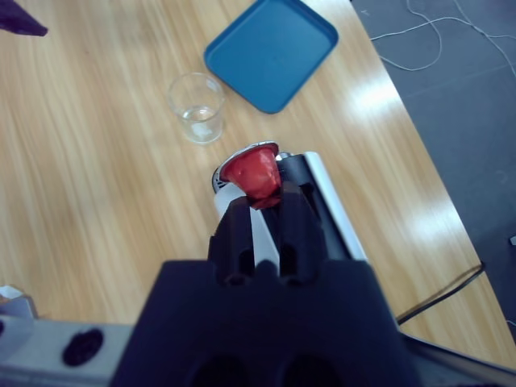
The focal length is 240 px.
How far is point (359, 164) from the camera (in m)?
0.429
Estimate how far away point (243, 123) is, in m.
0.405
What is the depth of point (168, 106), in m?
0.389
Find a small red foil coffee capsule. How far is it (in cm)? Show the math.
Pixel: (253, 171)
Opposite edges: (247, 150), (253, 207)
Size in the image = √((253 − 247)² + (207 − 150)²) = 57 px
Actual size ≈ 2.8 cm
Depth = focal length × actual size ÷ size in the image = 240 × 2.8 ÷ 57 = 11.8 cm
